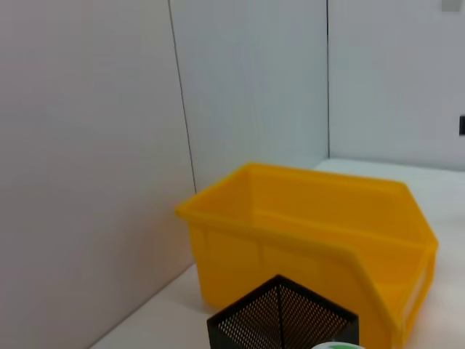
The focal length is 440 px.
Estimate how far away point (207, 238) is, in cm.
43.6
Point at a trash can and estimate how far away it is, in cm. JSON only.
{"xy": [312, 248], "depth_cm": 36.2}
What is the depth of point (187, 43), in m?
0.504
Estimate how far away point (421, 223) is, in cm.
44.2
